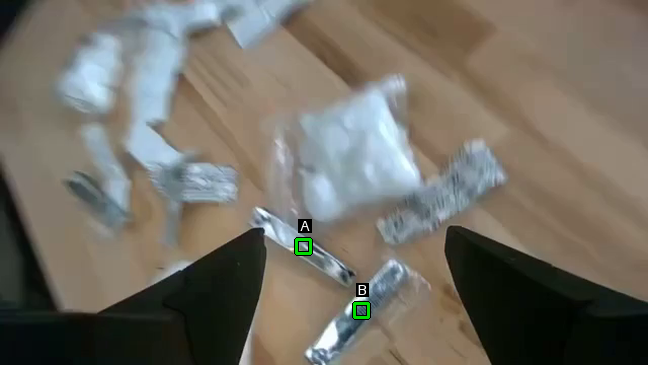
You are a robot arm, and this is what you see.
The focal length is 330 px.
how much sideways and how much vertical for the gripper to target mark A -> 2.7 cm to the left and 5.7 cm down to line up with mark A.
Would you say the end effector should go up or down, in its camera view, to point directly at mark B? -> Direction: down.
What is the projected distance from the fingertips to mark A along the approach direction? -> About 8.7 cm.
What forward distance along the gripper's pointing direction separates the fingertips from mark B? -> About 6.1 cm, forward only.
